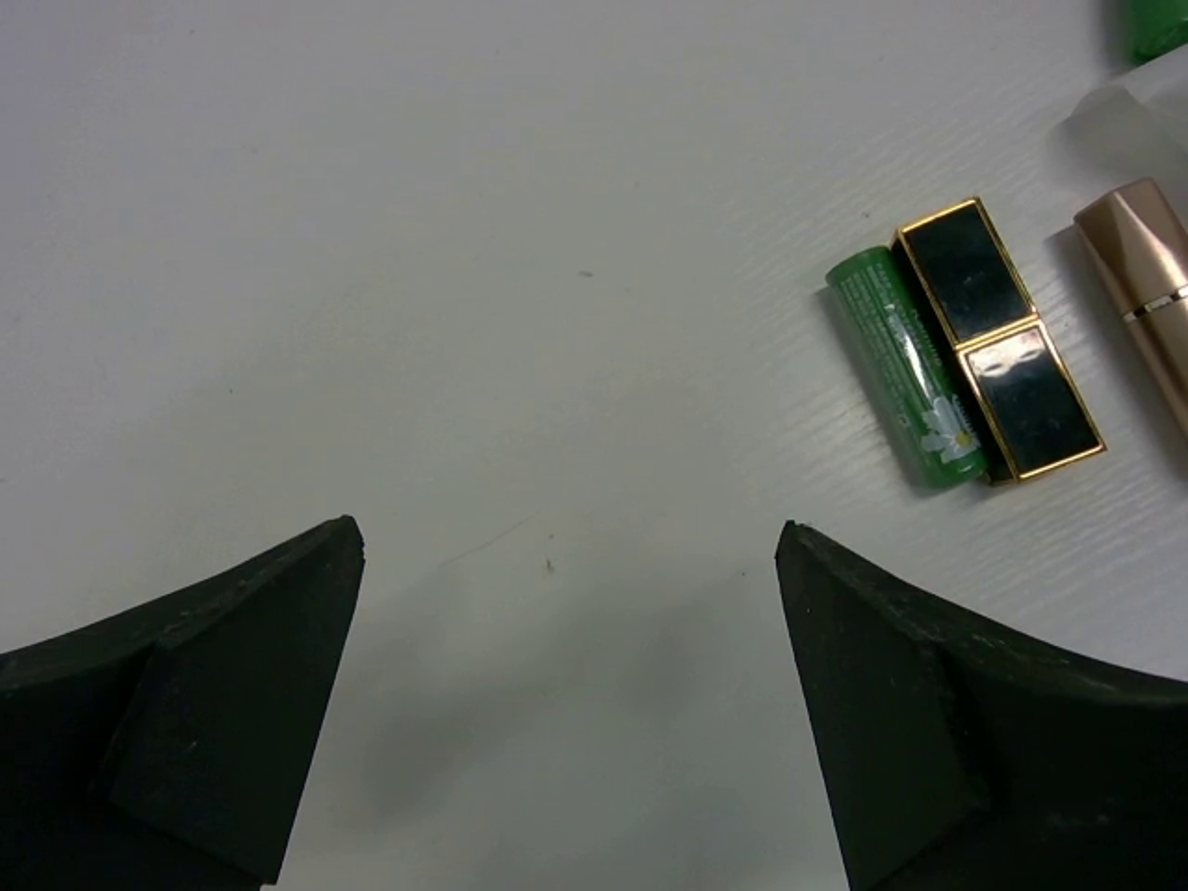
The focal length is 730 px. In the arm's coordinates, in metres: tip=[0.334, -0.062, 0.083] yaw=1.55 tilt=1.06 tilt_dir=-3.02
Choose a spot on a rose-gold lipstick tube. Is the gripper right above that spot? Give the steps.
Rose-gold lipstick tube: pixel (1133, 232)
Going straight down, the gripper lands at: (640, 548)
Offset right in the picture ≈ 0.134 m
Offset up in the picture ≈ 0.077 m
Picture right, in the arm's axes = (cos(yaw), sin(yaw)) = (cos(1.55), sin(1.55)) = (0.021, 1.000)
Picture up, in the arm's axes = (-sin(yaw), cos(yaw)) = (-1.000, 0.021)
Move = offset right · picture right + offset up · picture up = 0.134 · (0.021, 1.000) + 0.077 · (-1.000, 0.021) = (-0.074, 0.136) m
Target = tip + move = (0.334, -0.062) + (-0.074, 0.136) = (0.260, 0.074) m
Distance to move = √((-0.074)² + 0.136²) = 0.155 m
Lined up (within 0.02 m)? 0.155 ≥ 0.02, so no
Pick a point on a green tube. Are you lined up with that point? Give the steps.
Green tube: pixel (938, 437)
Going straight down, the gripper lands at: (640, 548)
Offset right in the picture ≈ 0.083 m
Offset up in the picture ≈ 0.027 m
Picture right, in the arm's axes = (cos(yaw), sin(yaw)) = (cos(1.55), sin(1.55)) = (0.021, 1.000)
Picture up, in the arm's axes = (-sin(yaw), cos(yaw)) = (-1.000, 0.021)
Move = offset right · picture right + offset up · picture up = 0.083 · (0.021, 1.000) + 0.027 · (-1.000, 0.021) = (-0.025, 0.084) m
Target = tip + move = (0.334, -0.062) + (-0.025, 0.084) = (0.309, 0.022) m
Distance to move = √((-0.025)² + 0.084²) = 0.088 m
Lined up (within 0.02 m)? 0.088 ≥ 0.02, so no
